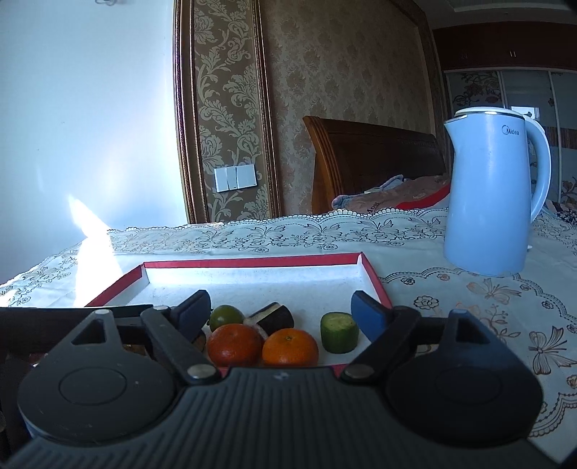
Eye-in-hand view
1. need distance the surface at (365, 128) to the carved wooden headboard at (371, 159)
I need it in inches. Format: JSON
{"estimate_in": 7.9}
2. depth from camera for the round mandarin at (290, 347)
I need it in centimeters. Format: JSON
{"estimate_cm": 17.8}
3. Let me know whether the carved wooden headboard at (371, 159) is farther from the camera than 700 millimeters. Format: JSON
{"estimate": true}
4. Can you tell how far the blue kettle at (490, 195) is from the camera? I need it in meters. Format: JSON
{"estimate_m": 0.272}
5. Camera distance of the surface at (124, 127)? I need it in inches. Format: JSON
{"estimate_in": 30.6}
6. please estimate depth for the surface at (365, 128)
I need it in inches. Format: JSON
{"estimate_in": 57.9}
